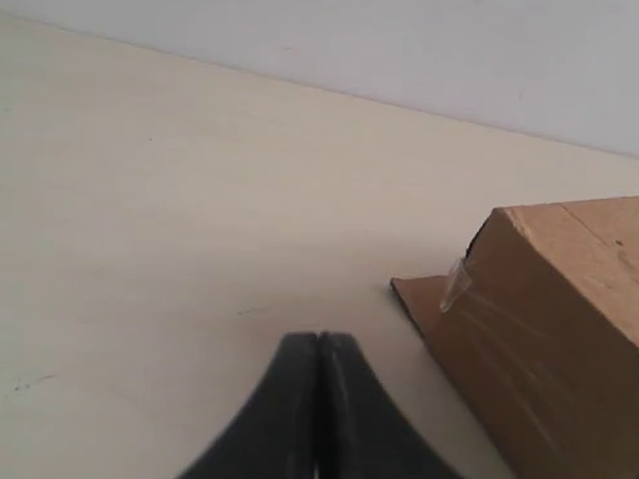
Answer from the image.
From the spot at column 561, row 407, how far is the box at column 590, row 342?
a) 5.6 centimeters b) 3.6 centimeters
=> b)
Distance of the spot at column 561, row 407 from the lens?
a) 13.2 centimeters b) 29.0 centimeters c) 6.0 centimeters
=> b)
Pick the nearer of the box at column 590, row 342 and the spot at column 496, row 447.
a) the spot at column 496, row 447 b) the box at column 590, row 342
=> b)
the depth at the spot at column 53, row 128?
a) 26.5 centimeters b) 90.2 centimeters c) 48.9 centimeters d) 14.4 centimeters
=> c)
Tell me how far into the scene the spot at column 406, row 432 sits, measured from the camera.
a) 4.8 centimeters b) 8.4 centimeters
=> b)
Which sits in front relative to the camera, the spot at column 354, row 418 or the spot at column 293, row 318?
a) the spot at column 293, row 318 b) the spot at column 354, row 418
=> b)
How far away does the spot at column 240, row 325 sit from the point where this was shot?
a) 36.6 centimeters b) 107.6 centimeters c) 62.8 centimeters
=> a)
